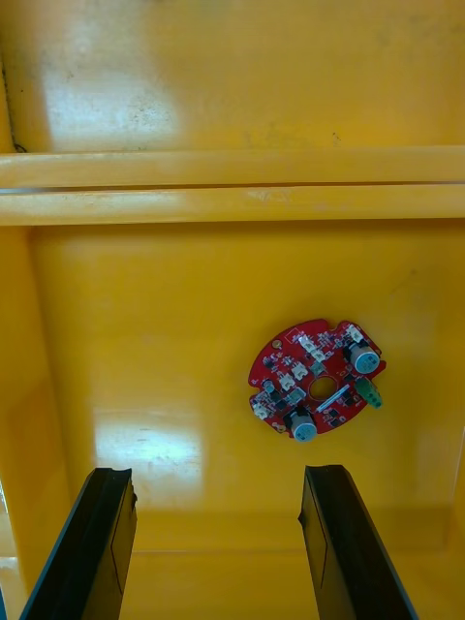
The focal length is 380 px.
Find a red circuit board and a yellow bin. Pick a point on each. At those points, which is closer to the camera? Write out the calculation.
Red circuit board: pixel (291, 369), depth ≈ 24.9 cm
Yellow bin: pixel (152, 205), depth ≈ 17.5 cm
Comparison: 17.5 < 24.9
Answer: yellow bin
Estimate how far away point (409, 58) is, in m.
0.214
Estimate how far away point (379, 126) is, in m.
0.223
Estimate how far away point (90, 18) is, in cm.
21.0
